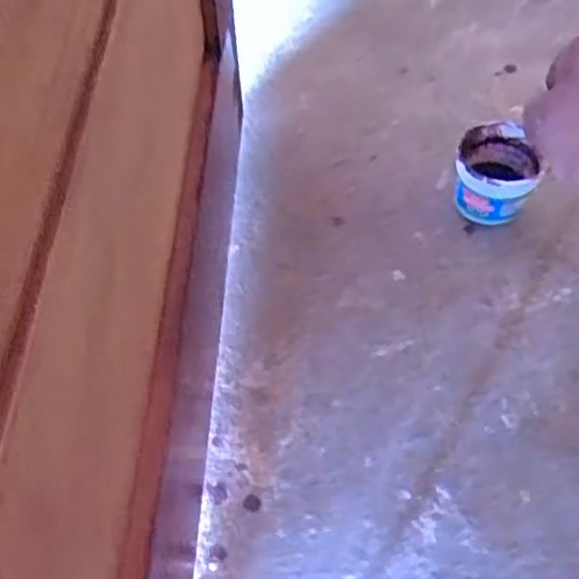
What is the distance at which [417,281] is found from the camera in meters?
0.795

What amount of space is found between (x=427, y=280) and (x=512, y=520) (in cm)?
25.9

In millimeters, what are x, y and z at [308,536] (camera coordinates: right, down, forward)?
(17, 216, 643)

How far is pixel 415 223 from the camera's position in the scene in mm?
856

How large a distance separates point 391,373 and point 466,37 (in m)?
0.559

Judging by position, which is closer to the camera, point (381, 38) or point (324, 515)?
point (324, 515)

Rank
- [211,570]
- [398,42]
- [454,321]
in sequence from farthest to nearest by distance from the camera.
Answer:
[398,42] → [454,321] → [211,570]

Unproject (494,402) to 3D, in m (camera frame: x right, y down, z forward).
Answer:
(0.194, 0.108, 0.713)

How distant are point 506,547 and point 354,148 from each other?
0.503 metres

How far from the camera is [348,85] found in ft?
3.263

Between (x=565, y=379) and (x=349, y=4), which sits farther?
(x=349, y=4)

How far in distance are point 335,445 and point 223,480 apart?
108mm

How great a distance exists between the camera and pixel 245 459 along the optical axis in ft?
2.248

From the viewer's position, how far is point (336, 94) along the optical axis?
985mm

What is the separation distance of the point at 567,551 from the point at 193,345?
0.384 m

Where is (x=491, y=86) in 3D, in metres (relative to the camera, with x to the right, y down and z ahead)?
(0.267, -0.269, 1.015)

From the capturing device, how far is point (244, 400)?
28.20 inches

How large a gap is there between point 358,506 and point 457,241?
329 millimetres

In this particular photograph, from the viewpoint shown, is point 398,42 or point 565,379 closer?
point 565,379

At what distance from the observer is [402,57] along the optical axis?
40.68 inches

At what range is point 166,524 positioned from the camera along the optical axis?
646mm

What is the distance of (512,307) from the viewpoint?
78.2 centimetres

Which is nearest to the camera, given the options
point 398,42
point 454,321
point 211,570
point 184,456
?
point 211,570
